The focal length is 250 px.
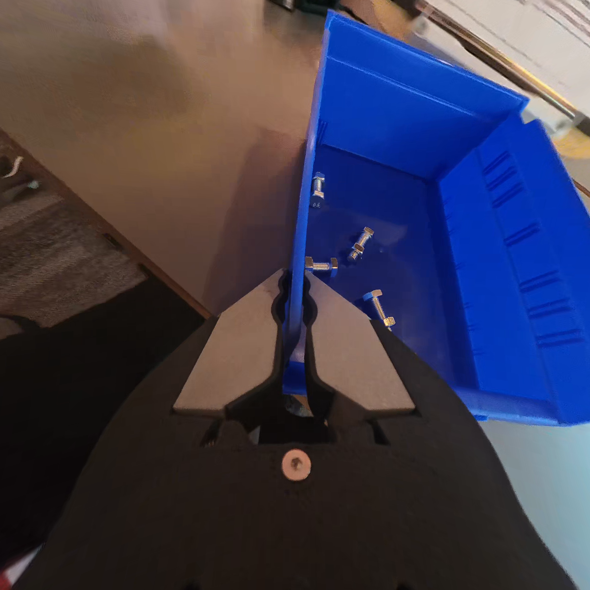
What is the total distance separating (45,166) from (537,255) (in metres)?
0.398

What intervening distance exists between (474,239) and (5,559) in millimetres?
485

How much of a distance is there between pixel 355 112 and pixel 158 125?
201mm

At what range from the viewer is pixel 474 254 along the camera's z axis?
0.248 metres

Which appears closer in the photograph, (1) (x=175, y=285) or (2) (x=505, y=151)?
(1) (x=175, y=285)

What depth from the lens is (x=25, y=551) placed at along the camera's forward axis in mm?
195

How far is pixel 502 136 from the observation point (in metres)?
0.250

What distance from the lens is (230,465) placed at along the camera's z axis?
0.049 m

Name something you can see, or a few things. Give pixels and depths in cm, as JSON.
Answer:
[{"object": "brown table", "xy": [143, 121], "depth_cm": 24.0}, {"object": "blue bin", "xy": [498, 242], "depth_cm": 22.9}]

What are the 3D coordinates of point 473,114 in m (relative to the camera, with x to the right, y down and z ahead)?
(0.182, -0.184, 0.253)

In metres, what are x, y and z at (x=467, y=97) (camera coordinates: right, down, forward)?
(0.168, -0.193, 0.242)

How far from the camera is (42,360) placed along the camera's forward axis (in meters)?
0.239

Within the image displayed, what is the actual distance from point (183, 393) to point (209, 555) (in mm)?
36

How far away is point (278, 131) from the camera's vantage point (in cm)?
28.6

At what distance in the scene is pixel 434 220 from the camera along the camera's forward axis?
29.4 cm

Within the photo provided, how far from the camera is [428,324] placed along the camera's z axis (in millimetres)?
235

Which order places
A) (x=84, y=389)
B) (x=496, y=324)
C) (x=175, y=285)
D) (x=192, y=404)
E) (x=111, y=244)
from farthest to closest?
(x=111, y=244), (x=84, y=389), (x=496, y=324), (x=175, y=285), (x=192, y=404)

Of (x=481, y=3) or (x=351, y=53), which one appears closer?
(x=351, y=53)
